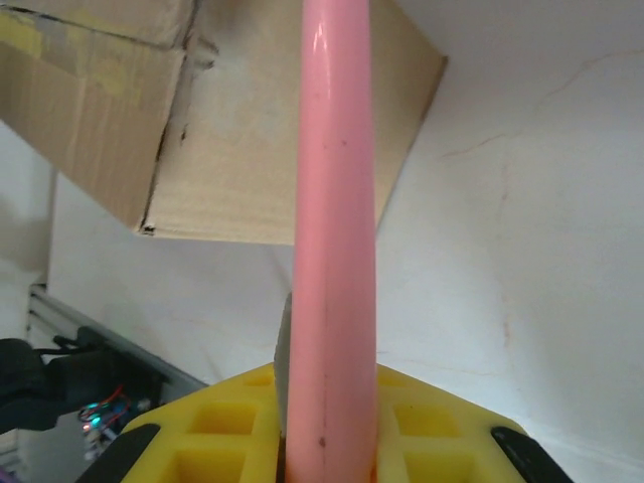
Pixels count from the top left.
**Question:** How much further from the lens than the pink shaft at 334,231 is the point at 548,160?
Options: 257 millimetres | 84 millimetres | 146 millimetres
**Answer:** 146 millimetres

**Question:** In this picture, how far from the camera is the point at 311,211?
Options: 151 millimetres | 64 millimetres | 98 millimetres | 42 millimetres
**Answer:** 64 millimetres

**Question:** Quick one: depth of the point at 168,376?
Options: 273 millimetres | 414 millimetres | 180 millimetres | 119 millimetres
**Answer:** 414 millimetres

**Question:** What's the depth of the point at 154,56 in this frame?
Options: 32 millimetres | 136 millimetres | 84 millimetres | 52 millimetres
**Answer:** 136 millimetres

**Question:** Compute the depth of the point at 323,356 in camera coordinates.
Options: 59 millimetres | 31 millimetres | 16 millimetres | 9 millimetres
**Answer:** 59 millimetres

